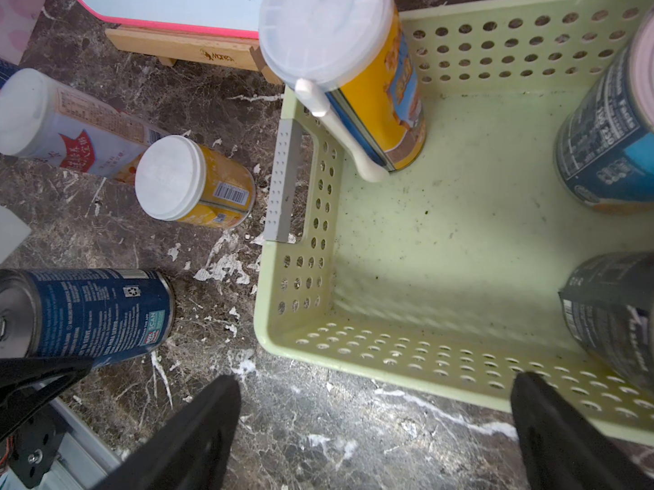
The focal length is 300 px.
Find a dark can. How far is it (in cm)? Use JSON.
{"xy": [96, 313], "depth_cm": 24.4}
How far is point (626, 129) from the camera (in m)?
0.137
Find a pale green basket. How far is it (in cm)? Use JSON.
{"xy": [409, 294], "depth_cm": 25.2}
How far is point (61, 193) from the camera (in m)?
0.394
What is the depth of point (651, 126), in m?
0.125
